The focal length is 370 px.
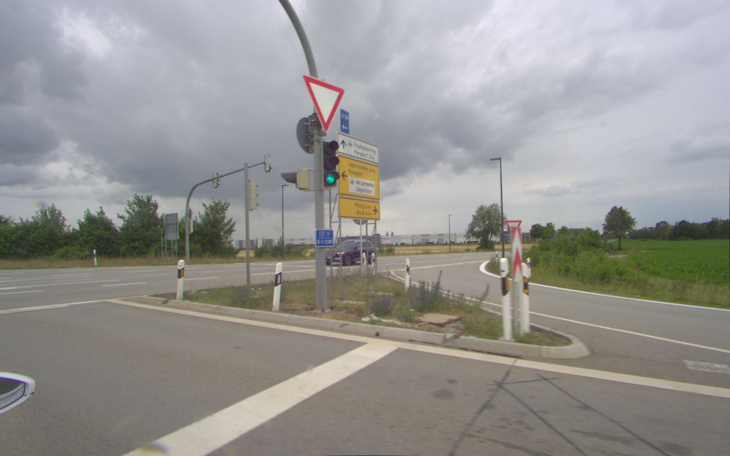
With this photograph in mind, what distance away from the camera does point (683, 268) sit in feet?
103

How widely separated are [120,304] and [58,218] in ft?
119

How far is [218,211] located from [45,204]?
15.6 metres

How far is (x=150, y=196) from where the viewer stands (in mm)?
39343

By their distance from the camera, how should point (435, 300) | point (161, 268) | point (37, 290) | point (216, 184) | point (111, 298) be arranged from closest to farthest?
point (435, 300) → point (111, 298) → point (37, 290) → point (161, 268) → point (216, 184)

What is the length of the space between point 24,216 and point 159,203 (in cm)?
1137

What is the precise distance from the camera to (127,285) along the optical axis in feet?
43.4

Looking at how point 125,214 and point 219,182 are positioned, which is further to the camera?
point 125,214

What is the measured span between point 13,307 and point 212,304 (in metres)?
4.65

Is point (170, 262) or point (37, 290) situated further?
point (170, 262)

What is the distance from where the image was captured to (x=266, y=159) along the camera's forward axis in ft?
76.2

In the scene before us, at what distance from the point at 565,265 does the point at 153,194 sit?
3881 centimetres

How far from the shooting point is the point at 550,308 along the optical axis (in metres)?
8.62

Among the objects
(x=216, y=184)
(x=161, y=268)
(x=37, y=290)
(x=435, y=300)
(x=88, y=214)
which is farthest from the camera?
(x=88, y=214)

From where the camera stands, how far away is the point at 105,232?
36.3m

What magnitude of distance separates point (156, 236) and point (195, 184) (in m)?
13.5

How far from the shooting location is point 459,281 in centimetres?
1587

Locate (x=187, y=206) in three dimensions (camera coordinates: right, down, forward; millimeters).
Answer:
(-13313, -2044, 27894)

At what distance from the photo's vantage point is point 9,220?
1340 inches

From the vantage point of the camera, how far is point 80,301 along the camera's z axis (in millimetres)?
9401

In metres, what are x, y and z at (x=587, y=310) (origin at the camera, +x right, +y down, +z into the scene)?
(5.03, 1.64, 8.47)

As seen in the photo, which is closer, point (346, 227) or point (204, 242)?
point (346, 227)

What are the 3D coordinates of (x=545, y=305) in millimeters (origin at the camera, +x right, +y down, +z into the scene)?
(4364, 1646, 9033)
